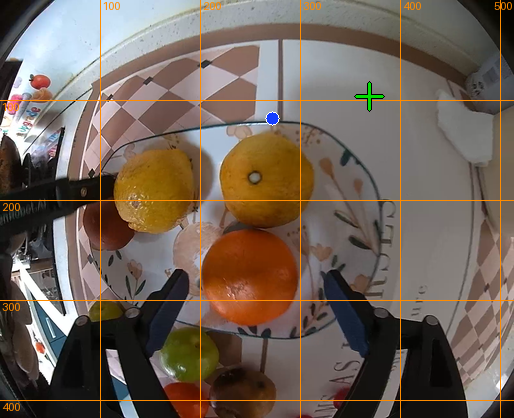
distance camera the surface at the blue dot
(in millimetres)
154 mm

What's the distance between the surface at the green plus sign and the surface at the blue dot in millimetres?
97 mm

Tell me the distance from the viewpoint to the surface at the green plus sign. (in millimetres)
136 mm

